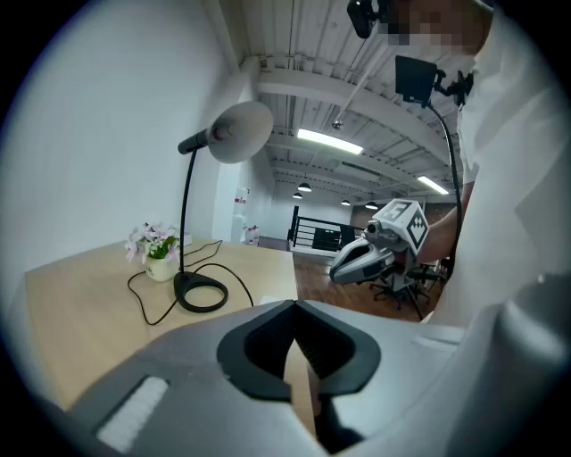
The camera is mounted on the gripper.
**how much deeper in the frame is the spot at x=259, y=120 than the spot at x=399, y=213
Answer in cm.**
6.4

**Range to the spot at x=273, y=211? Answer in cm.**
442.3

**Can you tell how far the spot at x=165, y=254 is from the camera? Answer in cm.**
31.2

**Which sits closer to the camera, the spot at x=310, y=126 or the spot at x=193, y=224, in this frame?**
spot at x=193, y=224

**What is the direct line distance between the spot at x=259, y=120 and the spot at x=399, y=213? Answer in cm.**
34.6

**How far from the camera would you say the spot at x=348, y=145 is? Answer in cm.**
188.5

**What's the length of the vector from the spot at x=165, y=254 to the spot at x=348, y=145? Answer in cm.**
253.1

